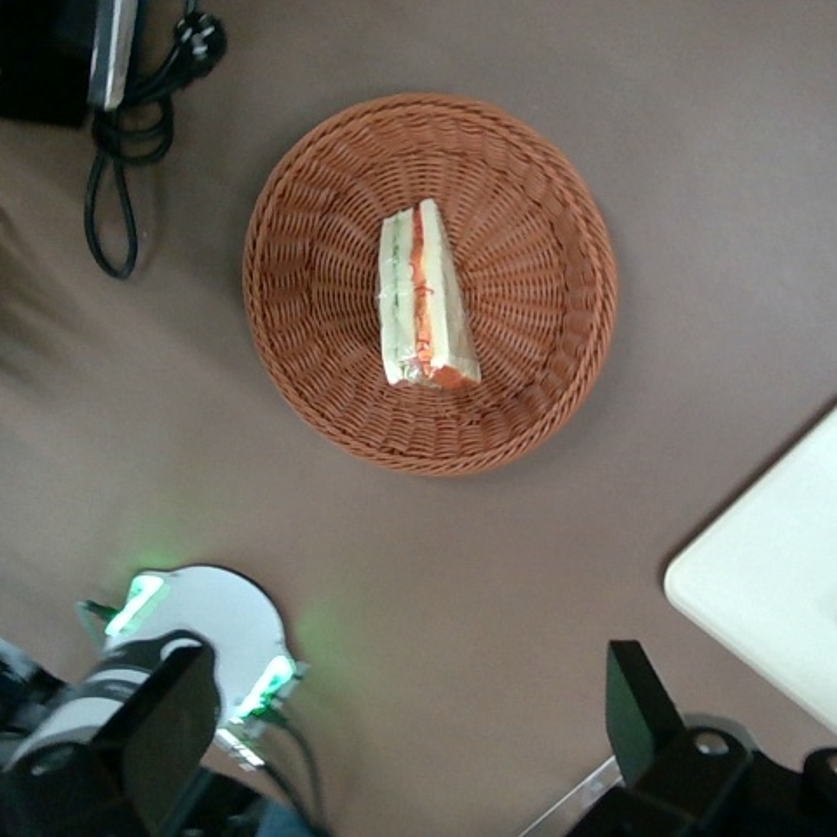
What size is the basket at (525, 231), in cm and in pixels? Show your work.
Real size ≈ 29.1 cm
Edge pixels: (429, 95), (429, 475)
Apparent size = 475 - 95 = 380 px
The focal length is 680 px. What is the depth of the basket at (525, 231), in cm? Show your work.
Depth = focal length · real size / apparent size = 680 · 29.1 / 380 = 52.1 cm
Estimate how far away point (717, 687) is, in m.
0.68
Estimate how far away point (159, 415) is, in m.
0.65
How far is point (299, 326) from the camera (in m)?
0.58
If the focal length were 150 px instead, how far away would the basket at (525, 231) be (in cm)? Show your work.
Depth = focal length · real size / apparent size = 150 · 29.1 / 380 = 11.5 cm
